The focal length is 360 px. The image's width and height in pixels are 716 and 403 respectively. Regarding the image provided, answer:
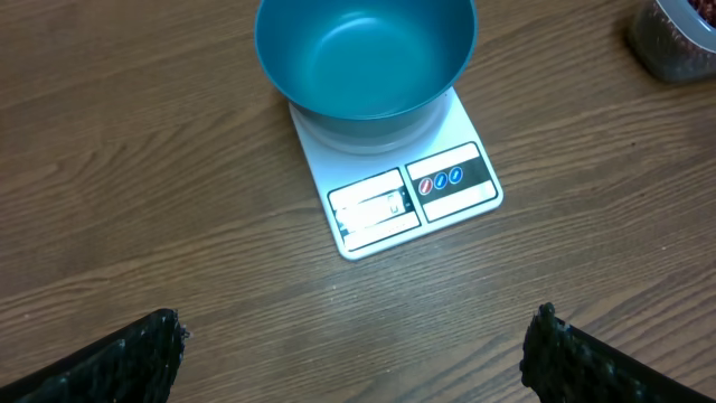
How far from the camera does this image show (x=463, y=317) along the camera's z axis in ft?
0.986

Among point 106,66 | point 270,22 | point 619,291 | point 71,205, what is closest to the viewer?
point 270,22

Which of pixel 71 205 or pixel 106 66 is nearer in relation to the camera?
pixel 71 205

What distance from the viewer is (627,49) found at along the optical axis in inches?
14.68

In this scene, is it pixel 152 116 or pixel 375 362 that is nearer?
pixel 375 362

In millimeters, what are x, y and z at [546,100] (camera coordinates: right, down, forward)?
(186, -101, 359)

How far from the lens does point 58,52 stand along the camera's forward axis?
405 millimetres

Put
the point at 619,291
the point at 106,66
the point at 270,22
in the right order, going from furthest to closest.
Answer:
the point at 106,66 > the point at 619,291 > the point at 270,22

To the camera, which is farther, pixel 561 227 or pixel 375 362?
pixel 561 227

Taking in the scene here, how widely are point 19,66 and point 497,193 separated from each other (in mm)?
526

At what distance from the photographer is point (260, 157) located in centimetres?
35.4

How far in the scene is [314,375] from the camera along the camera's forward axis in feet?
0.960

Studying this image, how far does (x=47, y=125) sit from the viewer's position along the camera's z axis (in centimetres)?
37.6

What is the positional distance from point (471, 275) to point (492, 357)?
0.217ft

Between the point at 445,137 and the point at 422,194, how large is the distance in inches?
2.26

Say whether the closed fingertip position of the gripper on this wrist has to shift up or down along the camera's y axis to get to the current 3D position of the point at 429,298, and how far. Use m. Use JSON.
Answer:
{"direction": "down", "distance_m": 0.047}

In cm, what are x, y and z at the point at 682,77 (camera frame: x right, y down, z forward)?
(30.6, -11.7, 34.0)

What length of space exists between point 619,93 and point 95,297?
0.530 meters

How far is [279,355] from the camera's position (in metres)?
0.298

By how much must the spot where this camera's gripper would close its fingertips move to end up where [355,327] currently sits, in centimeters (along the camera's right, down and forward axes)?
(-0.2, 7.1, 20.7)

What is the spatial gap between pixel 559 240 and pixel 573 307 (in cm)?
5.7

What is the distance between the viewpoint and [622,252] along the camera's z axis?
311 millimetres

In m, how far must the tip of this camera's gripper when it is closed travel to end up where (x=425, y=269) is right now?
0.228

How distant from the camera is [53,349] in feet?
1.006

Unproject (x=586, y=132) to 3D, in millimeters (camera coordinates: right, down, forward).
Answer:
(218, -67, 346)

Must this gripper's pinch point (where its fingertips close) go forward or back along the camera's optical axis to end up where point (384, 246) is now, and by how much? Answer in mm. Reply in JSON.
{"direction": "forward", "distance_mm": 213}

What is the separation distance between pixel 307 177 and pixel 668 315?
328 millimetres
